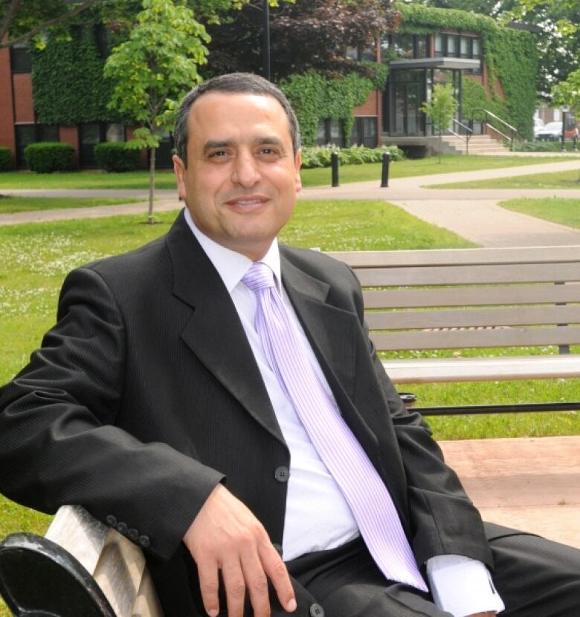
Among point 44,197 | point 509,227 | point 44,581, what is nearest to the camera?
point 44,581

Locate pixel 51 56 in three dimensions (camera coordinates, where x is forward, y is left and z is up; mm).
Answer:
(44438, 10336, 10933)

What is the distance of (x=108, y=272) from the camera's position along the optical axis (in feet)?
7.97

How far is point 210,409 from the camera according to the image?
2.29 meters

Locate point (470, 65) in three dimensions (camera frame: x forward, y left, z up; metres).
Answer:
(56.44, -9.93, 13.39)

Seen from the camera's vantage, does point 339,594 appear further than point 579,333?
No

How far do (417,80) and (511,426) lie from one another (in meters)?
50.2

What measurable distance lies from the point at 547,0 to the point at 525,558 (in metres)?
14.6

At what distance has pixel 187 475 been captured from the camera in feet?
6.45

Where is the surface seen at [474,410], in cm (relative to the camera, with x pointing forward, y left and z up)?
(506, -91, -51)

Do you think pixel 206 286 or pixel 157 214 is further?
pixel 157 214

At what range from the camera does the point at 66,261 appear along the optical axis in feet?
46.8

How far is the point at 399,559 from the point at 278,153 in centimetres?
106

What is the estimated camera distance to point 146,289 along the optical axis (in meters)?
2.44

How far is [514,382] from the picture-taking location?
23.8 ft

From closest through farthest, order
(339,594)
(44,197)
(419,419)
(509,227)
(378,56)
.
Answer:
(339,594), (419,419), (509,227), (44,197), (378,56)

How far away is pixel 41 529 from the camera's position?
4.55 metres

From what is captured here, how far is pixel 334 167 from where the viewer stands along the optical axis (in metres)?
29.5

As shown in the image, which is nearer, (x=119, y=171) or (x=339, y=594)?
(x=339, y=594)

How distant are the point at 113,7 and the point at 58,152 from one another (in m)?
18.6

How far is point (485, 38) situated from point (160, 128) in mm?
45500

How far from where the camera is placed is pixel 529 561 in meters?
2.52

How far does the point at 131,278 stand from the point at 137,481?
643 mm
